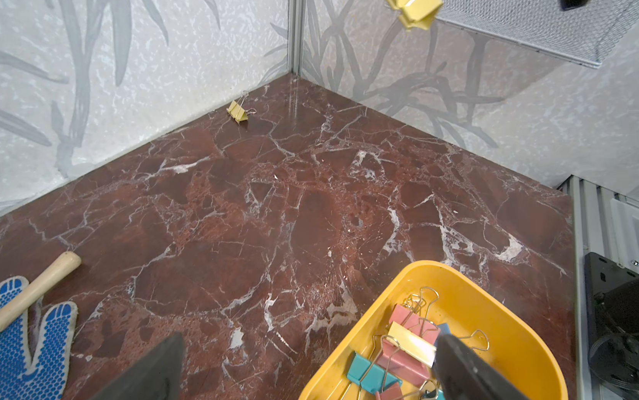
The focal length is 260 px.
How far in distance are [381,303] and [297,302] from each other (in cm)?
10.8

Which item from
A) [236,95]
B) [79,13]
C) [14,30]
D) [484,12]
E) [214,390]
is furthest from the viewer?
[236,95]

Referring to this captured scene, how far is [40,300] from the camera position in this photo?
0.280 metres

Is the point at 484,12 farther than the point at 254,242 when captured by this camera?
Yes

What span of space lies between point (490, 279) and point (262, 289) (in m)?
0.323

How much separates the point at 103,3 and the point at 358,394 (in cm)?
59.8

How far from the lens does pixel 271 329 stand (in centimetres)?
29.8

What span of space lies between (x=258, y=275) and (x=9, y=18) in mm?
432

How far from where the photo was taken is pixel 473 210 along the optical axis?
469 millimetres

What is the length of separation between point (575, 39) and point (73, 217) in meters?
0.814

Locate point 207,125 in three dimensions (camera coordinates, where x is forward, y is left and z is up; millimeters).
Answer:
(531, 235, 145)

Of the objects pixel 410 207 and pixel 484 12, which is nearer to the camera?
pixel 410 207

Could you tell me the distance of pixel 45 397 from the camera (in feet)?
0.743

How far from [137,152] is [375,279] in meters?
0.456

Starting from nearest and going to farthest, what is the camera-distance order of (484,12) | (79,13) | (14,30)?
(14,30) → (79,13) → (484,12)

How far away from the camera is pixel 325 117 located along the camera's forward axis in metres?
0.609

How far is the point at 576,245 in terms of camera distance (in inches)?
17.51

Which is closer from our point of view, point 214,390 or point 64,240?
point 214,390

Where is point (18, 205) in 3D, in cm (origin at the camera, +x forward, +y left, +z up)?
(36.5, 45.1, -0.8)

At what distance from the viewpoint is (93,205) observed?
14.59 inches

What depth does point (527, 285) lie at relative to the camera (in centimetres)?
38.3

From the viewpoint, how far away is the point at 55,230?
0.337 meters

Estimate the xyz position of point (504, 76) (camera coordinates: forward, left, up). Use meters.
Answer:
(0.551, -0.378, 0.237)
